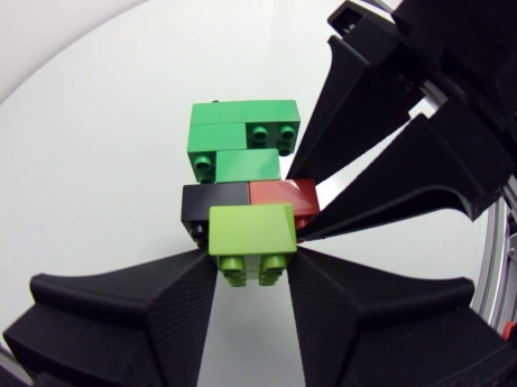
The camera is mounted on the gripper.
How long is it, the small green brick @ (x=246, y=166)?
A: 0.9 centimetres
B: 3.1 centimetres
C: 1.6 centimetres

B

the depth at the larger green brick @ (x=268, y=117)?
A: 23.1 centimetres
B: 14.1 centimetres

B

i need the depth for the small green brick @ (x=246, y=166)
A: 25.4 centimetres
B: 12.4 centimetres

B

